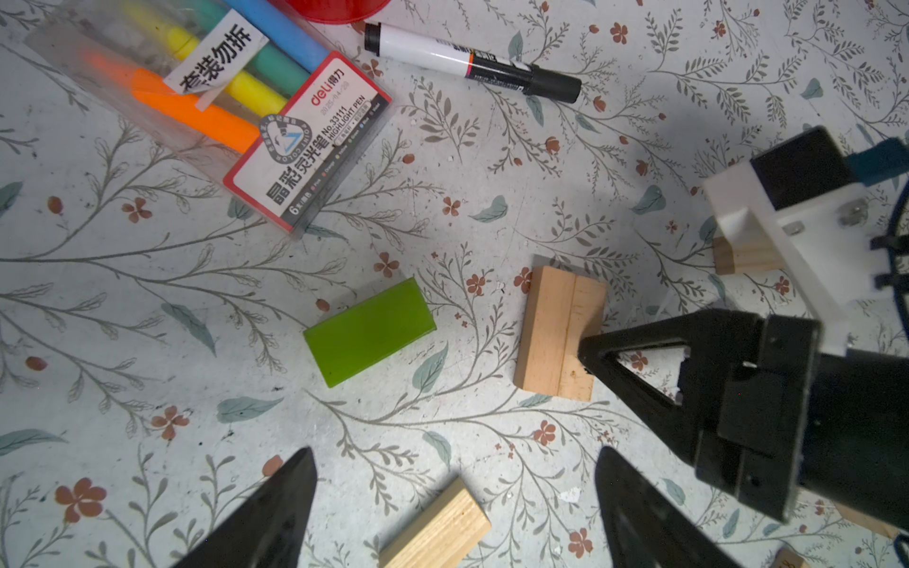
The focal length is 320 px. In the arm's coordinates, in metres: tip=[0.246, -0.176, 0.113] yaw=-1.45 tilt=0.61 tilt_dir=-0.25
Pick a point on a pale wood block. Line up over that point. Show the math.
Pale wood block: at (450, 527)
Spot straight below the gripper: (409, 391)
Error right in the image: about 0.022 m
Error up in the image: about -0.069 m
Image right, in the arm's axes = (cos(yaw), sin(yaw)) = (cos(-1.45), sin(-1.45)) = (0.121, -0.993)
Image up, in the arm's axes = (-sin(yaw), cos(yaw)) = (0.993, 0.121)
Move = error right * image right + error up * image up = 0.022 * (0.121, -0.993) + (-0.069) * (0.993, 0.121) = (-0.066, -0.030) m
New position = tip + move = (0.246, -0.176) + (-0.066, -0.030) = (0.180, -0.206) m
Length of the move = sqrt((-0.066)^2 + (-0.030)^2) = 0.072 m
Lined up before the move (within 0.02 m)? 0.072 >= 0.02, so no
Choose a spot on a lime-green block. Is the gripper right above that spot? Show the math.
Lime-green block: at (383, 324)
Spot straight below the gripper: (409, 391)
Error right in the image: about -0.018 m
Error up in the image: about 0.038 m
Image right, in the arm's axes = (cos(yaw), sin(yaw)) = (cos(-1.45), sin(-1.45)) = (0.121, -0.993)
Image up, in the arm's axes = (-sin(yaw), cos(yaw)) = (0.993, 0.121)
Move = error right * image right + error up * image up = -0.018 * (0.121, -0.993) + 0.038 * (0.993, 0.121) = (0.036, 0.022) m
New position = tip + move = (0.246, -0.176) + (0.036, 0.022) = (0.282, -0.154) m
Length of the move = sqrt(0.036^2 + 0.022^2) = 0.042 m
Lined up (within 0.02 m)? 0.042 >= 0.02, so no
